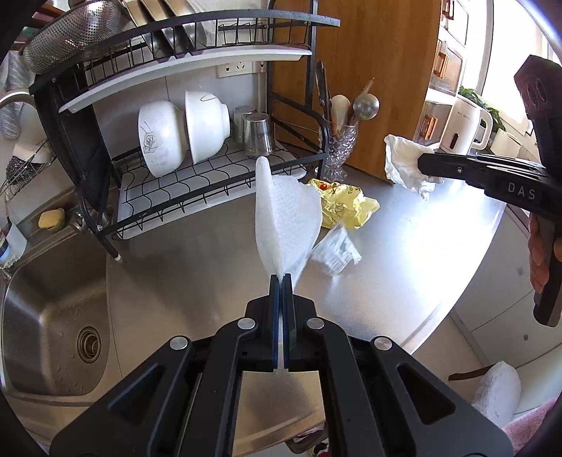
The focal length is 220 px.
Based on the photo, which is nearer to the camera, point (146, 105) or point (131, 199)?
point (146, 105)

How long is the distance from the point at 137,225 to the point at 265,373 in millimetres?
287

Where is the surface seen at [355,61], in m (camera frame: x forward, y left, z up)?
(0.306, -0.143, 0.315)

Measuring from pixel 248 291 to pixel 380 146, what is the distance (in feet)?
1.254

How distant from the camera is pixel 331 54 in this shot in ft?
1.047

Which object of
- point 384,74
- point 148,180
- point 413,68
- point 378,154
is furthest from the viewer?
point 378,154

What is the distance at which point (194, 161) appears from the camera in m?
0.365

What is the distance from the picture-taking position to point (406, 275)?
0.289 metres

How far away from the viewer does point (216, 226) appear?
0.346m

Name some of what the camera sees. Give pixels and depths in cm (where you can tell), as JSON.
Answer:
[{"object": "white foam sheet", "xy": [285, 218]}, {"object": "yellow wrapper", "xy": [344, 207], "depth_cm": 32.0}, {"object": "counter", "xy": [404, 281], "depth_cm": 28.2}, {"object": "dish rack", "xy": [197, 183]}]

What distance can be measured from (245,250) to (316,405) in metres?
0.234

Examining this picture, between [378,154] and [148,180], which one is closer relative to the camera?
[148,180]

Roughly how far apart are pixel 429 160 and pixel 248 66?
0.462m

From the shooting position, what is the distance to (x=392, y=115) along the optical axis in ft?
1.125

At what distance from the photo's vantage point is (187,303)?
256mm

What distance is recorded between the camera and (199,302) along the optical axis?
10.17 inches

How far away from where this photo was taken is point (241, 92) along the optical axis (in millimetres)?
452

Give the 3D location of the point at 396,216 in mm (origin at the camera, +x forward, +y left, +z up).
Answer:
(375, -221, 19)
